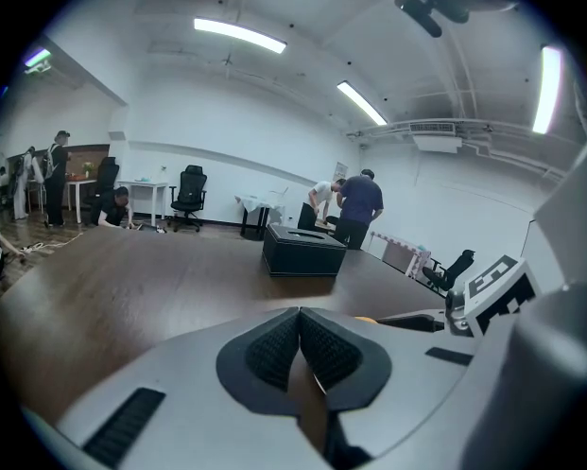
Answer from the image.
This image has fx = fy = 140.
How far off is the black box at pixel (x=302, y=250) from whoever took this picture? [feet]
1.2 ft
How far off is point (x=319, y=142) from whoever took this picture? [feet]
11.2 ft
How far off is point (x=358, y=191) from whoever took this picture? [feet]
5.2 ft
